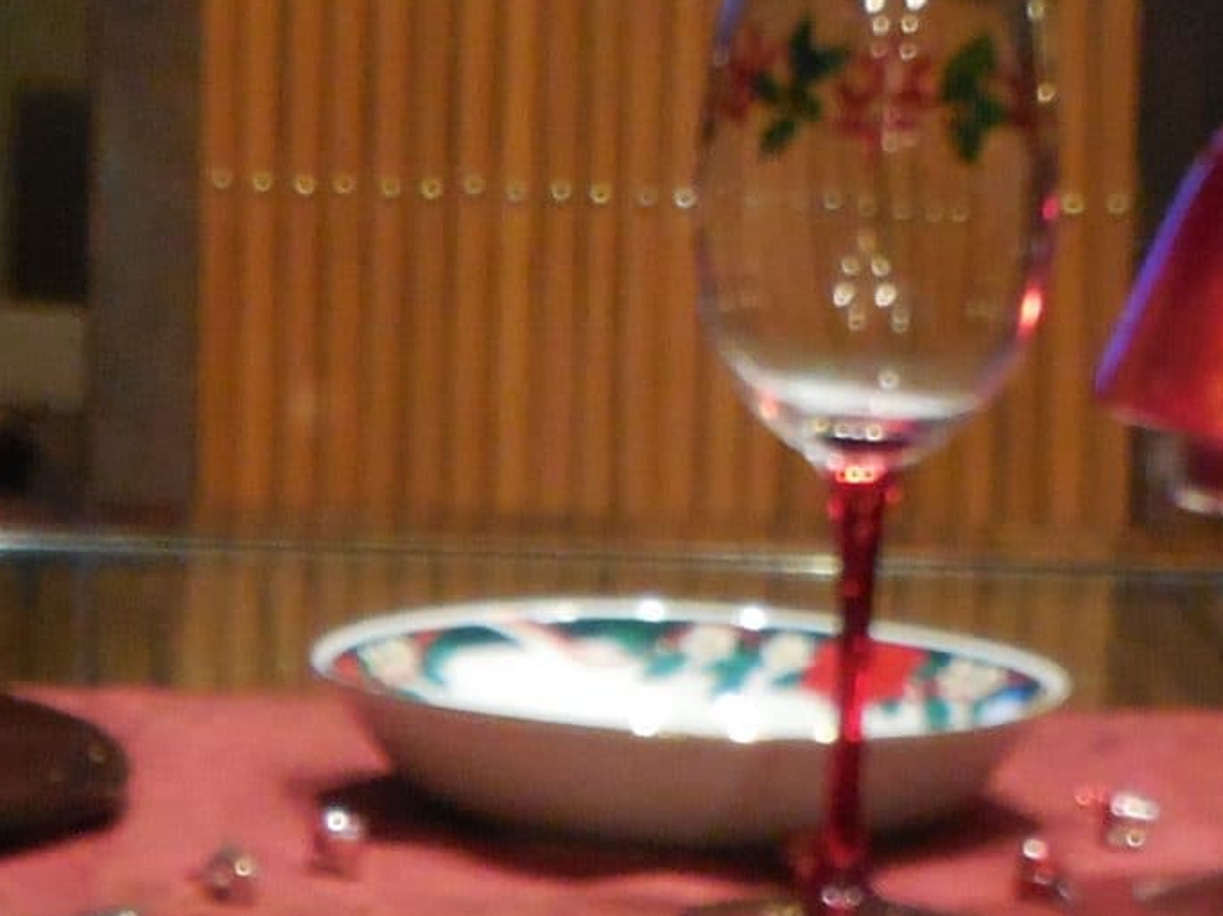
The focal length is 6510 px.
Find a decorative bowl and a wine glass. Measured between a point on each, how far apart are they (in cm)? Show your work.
Decorative bowl: at (676, 716), depth ≈ 169.5 cm
Wine glass: at (872, 289), depth ≈ 149.2 cm
Difference across the image ≈ 8.3 cm
Depth difference = 169.5 − 149.2 = 20.3 cm
Total distance = √(difference across the image² + depth difference²) = √(8.3² + 20.3²) = 21.9 cm
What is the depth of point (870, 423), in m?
1.52
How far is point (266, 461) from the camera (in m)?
2.24
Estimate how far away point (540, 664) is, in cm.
170.6
